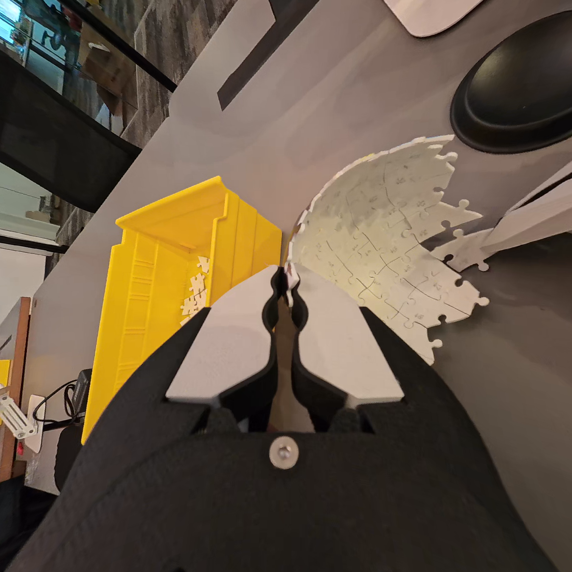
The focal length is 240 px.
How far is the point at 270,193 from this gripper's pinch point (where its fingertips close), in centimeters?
19.1

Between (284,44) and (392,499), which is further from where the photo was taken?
(284,44)

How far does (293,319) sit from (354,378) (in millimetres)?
44

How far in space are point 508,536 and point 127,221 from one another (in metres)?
0.377

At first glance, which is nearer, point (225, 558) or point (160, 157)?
point (225, 558)

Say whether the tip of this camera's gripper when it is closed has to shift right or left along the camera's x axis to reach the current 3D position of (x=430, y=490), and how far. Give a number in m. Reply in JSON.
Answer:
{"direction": "right", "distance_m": 0.026}

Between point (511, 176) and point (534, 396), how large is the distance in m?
0.144

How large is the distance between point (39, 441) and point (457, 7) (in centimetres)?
131.6

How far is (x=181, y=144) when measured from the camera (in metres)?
0.455

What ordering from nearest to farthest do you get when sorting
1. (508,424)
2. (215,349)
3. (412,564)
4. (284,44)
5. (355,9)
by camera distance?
(412,564) < (215,349) < (508,424) < (355,9) < (284,44)

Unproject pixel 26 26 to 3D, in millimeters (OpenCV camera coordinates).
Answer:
(-4187, -4197, 3879)

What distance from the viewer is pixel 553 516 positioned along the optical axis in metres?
0.135

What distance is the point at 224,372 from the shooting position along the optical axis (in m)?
0.069

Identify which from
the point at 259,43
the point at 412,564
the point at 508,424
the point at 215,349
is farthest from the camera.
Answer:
the point at 259,43

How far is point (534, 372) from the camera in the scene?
0.482ft

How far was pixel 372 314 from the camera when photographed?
0.295 ft

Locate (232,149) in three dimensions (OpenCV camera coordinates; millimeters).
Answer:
(-80, -204, 359)

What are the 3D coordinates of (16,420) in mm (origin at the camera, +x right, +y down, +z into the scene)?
(-892, 444, 794)

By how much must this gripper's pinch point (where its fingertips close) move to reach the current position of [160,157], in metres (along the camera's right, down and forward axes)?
(-0.266, -0.262, 0.364)

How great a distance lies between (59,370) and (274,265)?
37.95 inches

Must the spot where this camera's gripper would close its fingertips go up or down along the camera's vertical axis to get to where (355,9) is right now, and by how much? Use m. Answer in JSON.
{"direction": "up", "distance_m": 0.290}

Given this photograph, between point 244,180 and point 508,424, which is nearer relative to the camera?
point 508,424

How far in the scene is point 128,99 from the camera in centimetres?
276.0

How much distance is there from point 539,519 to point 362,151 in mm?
291

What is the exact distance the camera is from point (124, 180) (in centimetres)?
62.0

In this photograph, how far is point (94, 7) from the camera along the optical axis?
2683 mm

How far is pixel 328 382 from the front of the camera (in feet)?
0.218
